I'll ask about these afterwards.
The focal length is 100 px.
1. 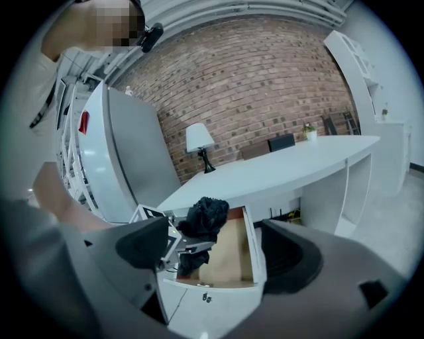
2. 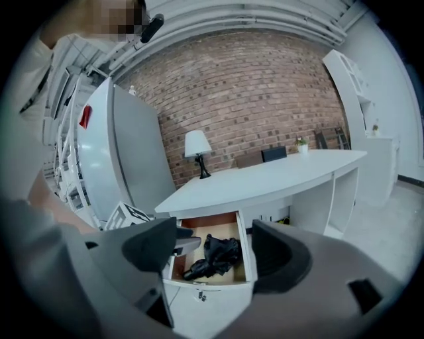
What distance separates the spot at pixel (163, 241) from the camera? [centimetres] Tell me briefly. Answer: Around 6.3 centimetres.
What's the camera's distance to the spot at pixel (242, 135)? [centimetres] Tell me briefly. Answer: About 83.9 centimetres.
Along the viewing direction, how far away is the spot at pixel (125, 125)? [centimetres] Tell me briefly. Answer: Roughly 44.7 centimetres from the viewpoint.
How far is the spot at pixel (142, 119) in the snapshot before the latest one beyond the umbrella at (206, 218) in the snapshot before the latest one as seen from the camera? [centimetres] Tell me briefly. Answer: Something like 40.2 centimetres.
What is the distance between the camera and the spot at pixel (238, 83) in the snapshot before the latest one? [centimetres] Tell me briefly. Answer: 69.0 centimetres or so.
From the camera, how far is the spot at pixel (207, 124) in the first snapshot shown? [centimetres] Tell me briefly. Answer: Approximately 81.8 centimetres.
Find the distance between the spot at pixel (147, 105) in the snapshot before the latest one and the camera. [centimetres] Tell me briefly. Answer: Roughly 68.3 centimetres.
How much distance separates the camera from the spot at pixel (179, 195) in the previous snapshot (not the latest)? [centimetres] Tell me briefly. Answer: It's roughly 44.8 centimetres from the lens.
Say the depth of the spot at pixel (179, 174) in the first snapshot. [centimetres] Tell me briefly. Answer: 97.2 centimetres.
